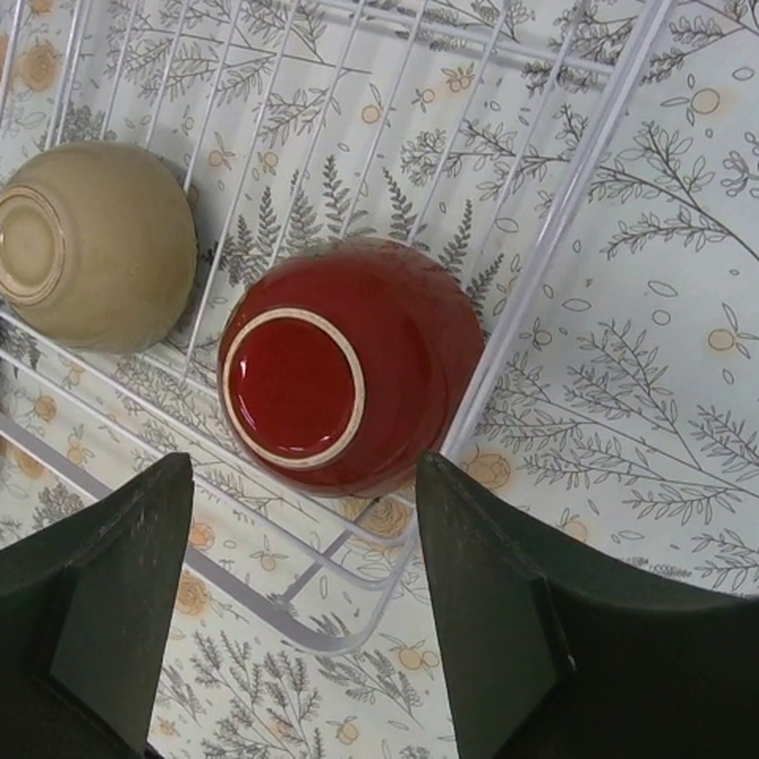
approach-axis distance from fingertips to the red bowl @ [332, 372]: 6.4 centimetres
